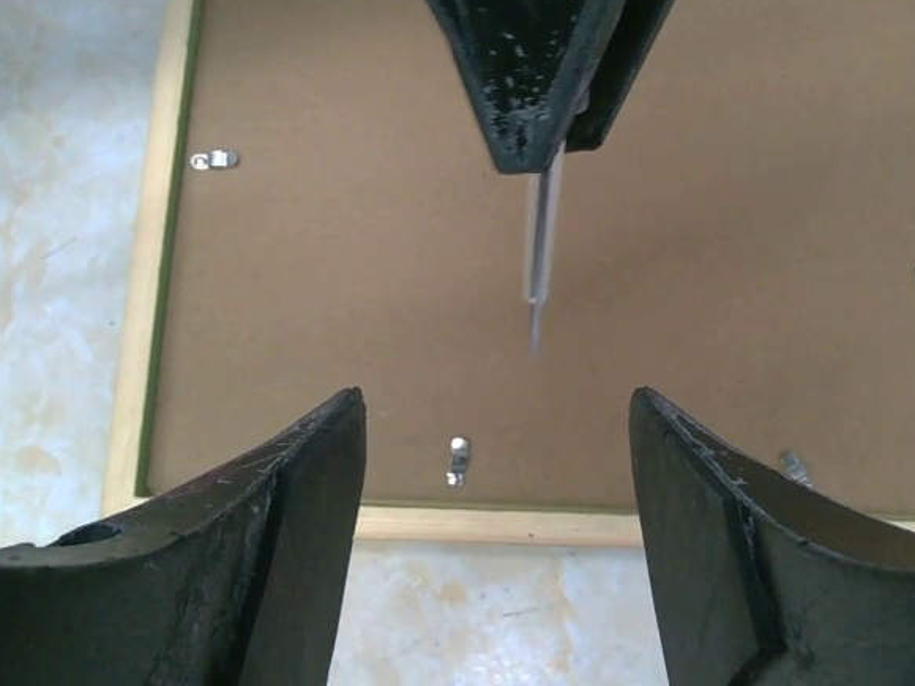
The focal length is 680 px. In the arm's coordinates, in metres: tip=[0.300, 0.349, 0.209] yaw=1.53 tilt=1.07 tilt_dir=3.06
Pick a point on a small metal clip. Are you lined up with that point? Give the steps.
Small metal clip: pixel (458, 442)
Where the gripper would land, going straight down: (479, 429)
Gap right in the image: about -0.010 m
Gap up in the image: about -0.005 m
Image right, in the arm's axes = (cos(yaw), sin(yaw)) = (cos(1.53), sin(1.53)) = (0.041, 0.999)
Image up, in the arm's axes = (-sin(yaw), cos(yaw)) = (-0.999, 0.041)
Move = gap right * image right + gap up * image up = -0.010 * (0.041, 0.999) + (-0.005) * (-0.999, 0.041) = (0.005, -0.010) m
Target = tip + move = (0.300, 0.349) + (0.005, -0.010) = (0.305, 0.339) m
Length of the move = sqrt(0.005^2 + (-0.010)^2) = 0.011 m
Lined up (within 0.02 m)? 0.011 < 0.02, so yes
